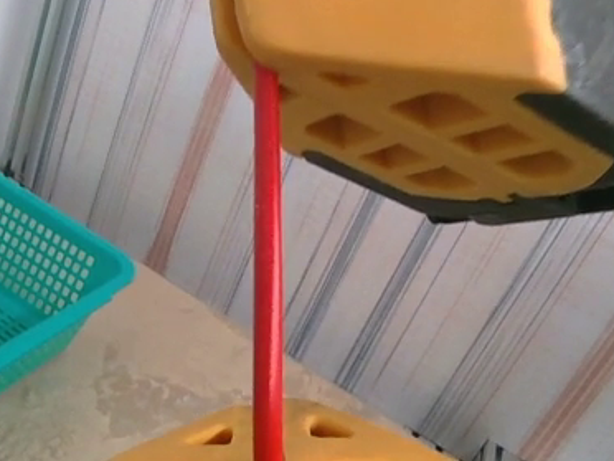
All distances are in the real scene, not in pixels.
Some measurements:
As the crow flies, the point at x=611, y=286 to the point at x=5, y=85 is 31.5 in.
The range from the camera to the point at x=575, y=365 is 28.6 in.
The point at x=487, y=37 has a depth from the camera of 3.0 in.
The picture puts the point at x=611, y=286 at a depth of 27.2 in.
